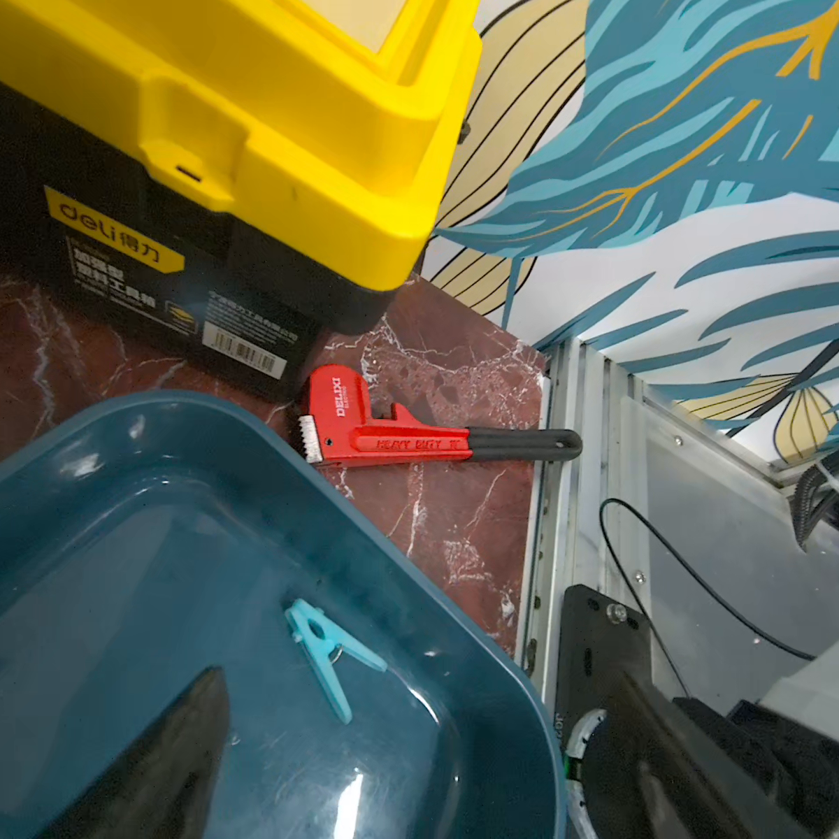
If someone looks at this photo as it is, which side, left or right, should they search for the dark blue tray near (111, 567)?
Left
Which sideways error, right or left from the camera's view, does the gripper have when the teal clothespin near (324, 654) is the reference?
Right
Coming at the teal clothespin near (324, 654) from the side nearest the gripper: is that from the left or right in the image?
Right
